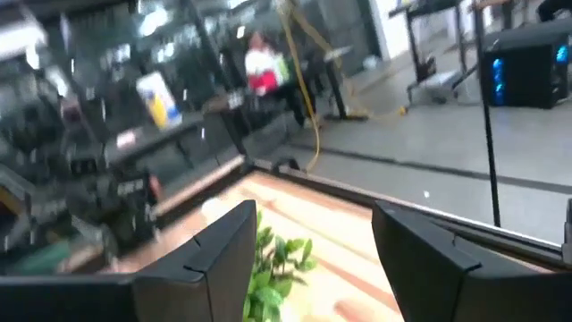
Operator: How far is the point at (425, 29) from me, looking through this camera? Reply in plain English.
Robot: About 3.81 m from the camera.
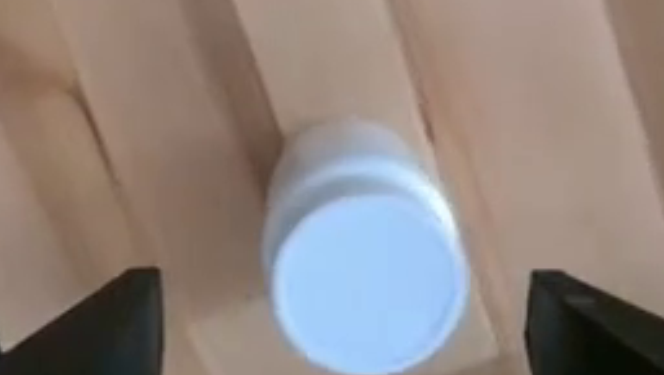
Operator: How far is the point at (236, 373) from me, looking through this camera? Reply in plain English.
Robot: About 0.24 m from the camera.
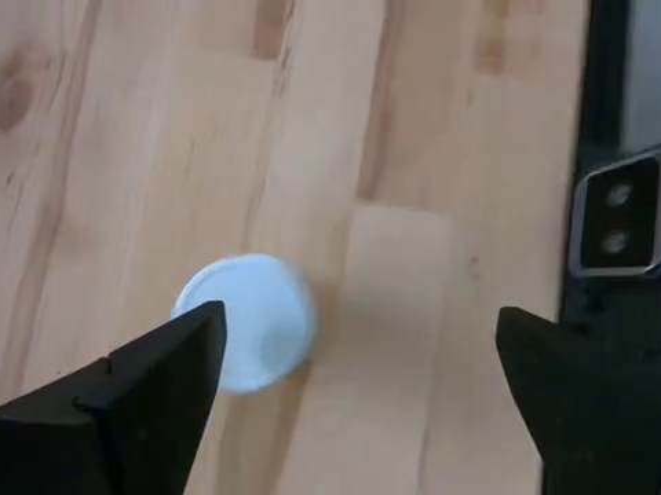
Operator: How far is the point at (58, 348) from me, looking through this camera? Reply in plain English.
Robot: About 0.18 m from the camera.
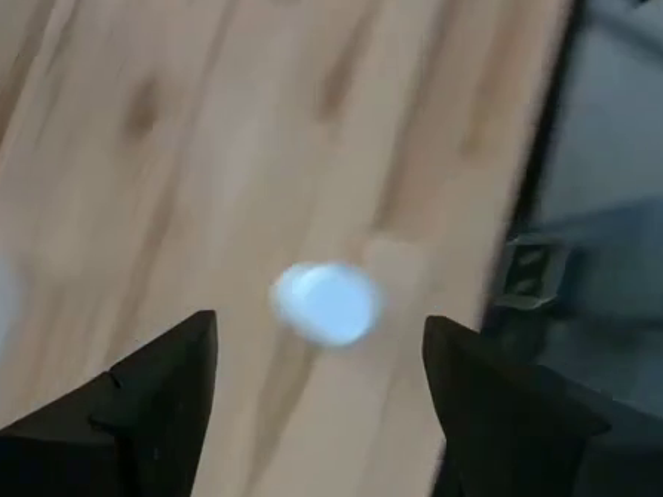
Operator: How far is the point at (426, 430) from me, looking through this camera? Reply in plain English.
Robot: About 0.33 m from the camera.
